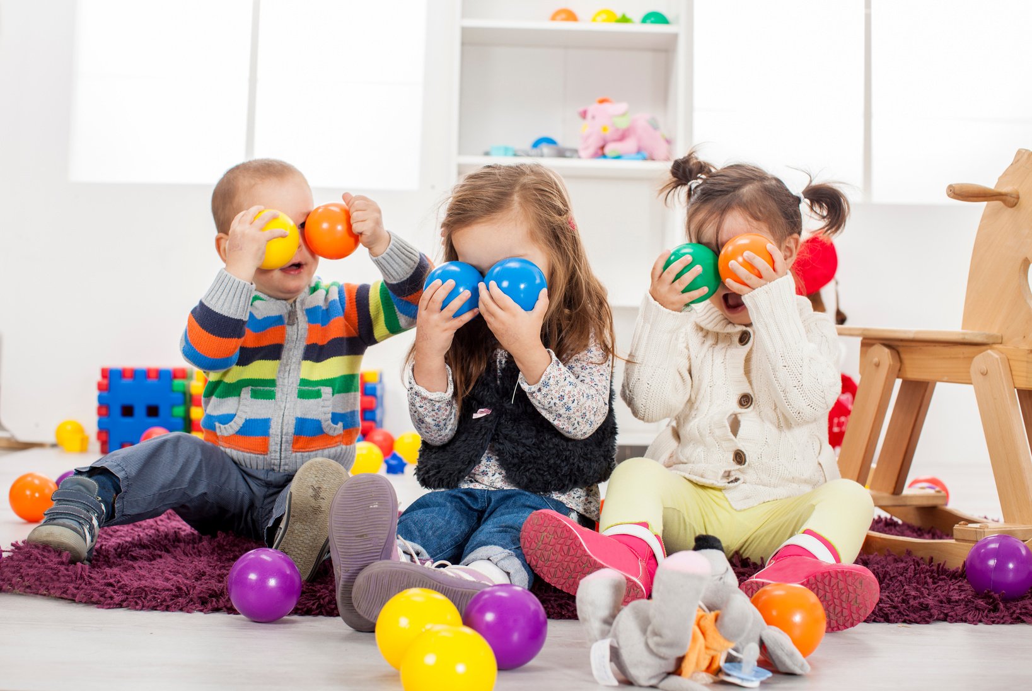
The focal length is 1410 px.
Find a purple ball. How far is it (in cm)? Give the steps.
Position in the image: (509, 623)
Endpoints: (480, 591), (536, 654)
Size in pixels = √((536 − 480)² + (654 − 591)²) = 84 px
Physical size ≈ 7.2 cm
Depth = focal length × physical size ÷ size in pixels = 1410 × 7.2 ÷ 84 = 120.9 cm
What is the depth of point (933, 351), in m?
1.820
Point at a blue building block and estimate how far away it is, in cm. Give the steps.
Position in the image: (135, 405)
Endpoints: (97, 424), (184, 376)
Size in pixels = √((184 − 97)² + (424 − 376)²) = 99 px
Physical size ≈ 19.5 cm
Depth = focal length × physical size ÷ size in pixels = 1410 × 19.5 ÷ 99 = 277.7 cm
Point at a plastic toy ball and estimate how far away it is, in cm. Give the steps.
Position in the image: (411, 621)
Endpoints: (377, 647), (444, 596)
Size in pixels = √((444 − 377)² + (647 − 596)²) = 84 px
Physical size ≈ 7.1 cm
Depth = focal length × physical size ÷ size in pixels = 1410 × 7.1 ÷ 84 = 119.2 cm
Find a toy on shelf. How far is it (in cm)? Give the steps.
Position in the image: (620, 132)
Endpoints: (584, 124), (669, 144)
Size in pixels = √((669 − 584)² + (144 − 124)²) = 87 px
Physical size ≈ 18.3 cm
Depth = focal length × physical size ÷ size in pixels = 1410 × 18.3 ÷ 87 = 296.6 cm
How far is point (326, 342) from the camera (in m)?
1.720
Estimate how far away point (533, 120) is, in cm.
310.7
